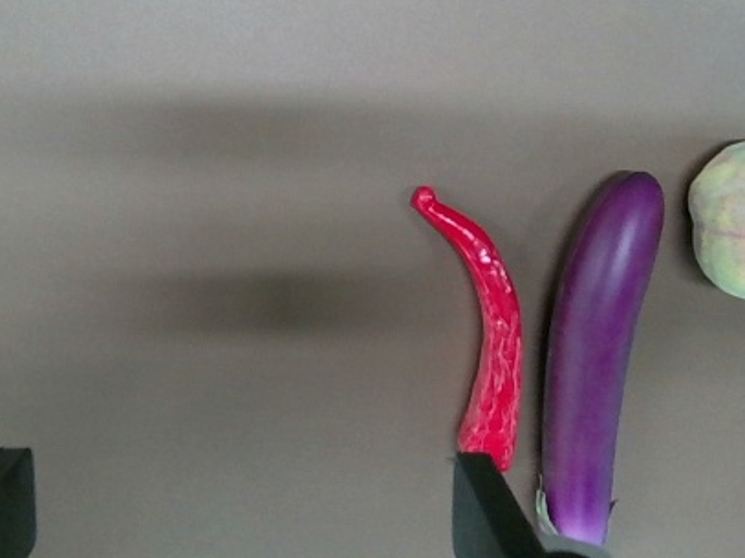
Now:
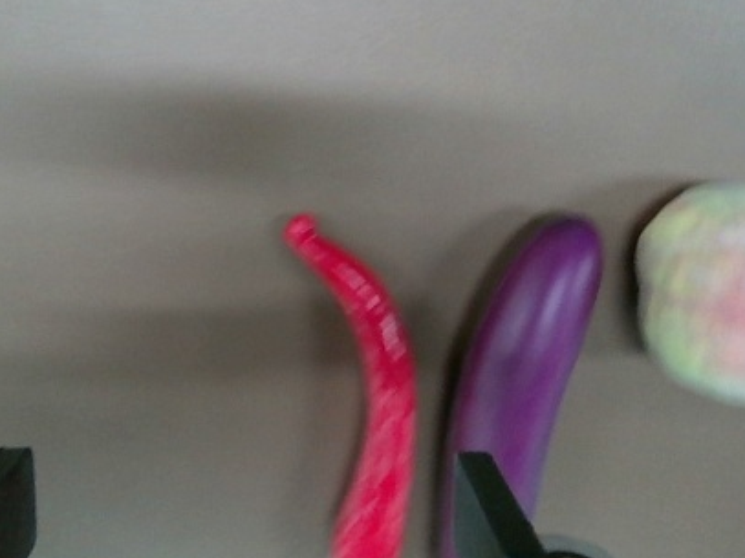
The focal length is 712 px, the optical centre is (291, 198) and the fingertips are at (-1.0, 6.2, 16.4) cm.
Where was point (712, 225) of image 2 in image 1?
out of view
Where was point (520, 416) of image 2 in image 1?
[606, 331]
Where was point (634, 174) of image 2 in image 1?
[684, 137]
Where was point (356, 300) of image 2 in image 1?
[470, 251]
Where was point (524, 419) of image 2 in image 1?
[609, 333]
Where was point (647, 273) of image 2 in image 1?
[699, 213]
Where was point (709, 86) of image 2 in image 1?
[739, 63]
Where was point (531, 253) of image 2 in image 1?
[606, 204]
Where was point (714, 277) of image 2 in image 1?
out of view
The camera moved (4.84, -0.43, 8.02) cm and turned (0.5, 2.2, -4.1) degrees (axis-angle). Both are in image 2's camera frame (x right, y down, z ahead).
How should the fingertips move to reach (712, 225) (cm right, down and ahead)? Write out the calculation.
Same point in image 1: out of view, so can't triangulate
Depth ≈ 25.0 cm
Right of the camera ≈ 15.0 cm
Down from the camera ≈ 1.0 cm
Offset = (right, down, depth) - fingertips = (15.0, 1.0, 25.0) - (-1.0, 6.2, 16.4) = (16.0, -5.2, 8.6) cm
Between the fingers? no
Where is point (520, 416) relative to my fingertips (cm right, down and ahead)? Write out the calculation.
Same point in image 1: (606, 331)
Lens distortion: small
Without the rotation = (606, 331) rotated by (-0.5, -2.2, 4.1) degrees = (564, 356)
Shift in y = 356 - 416 = -60 px
Pixels from centre = 356 - 198 = 158 px
Depth = (focal length * move down - pixels from centre * move ahead) / shift = (712 * (-0.43) - 158 * 8.02) / (-60) = (-306.16 - 1267.16) / (-60) = -1573.32 / (-60) = 26.2 cm
Right of the camera = (x - centre x) * depth / focal length = (520 - 291) * 26.2 / 712 = 8.4 cm
Down from the camera = (y - centre y) * depth / focal length = (416 - 198) * 26.2 / 712 = 8.0 cm
Offset = (right, down, depth) - fingertips = (8.4, 8.0, 26.2) - (-1.0, 6.2, 16.4) = (9.4, 1.8, 9.8) cm
Between the fingers? no
